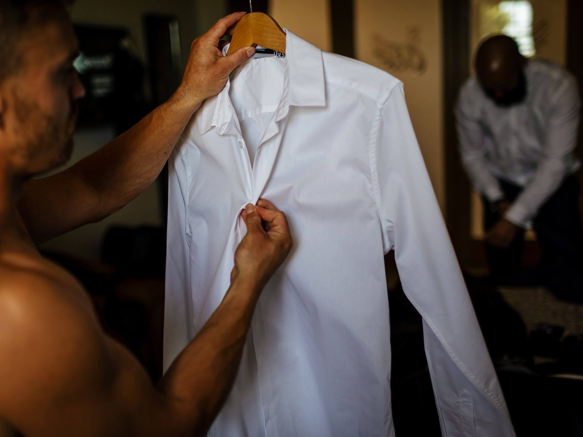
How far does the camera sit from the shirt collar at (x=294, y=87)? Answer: 96.1 centimetres
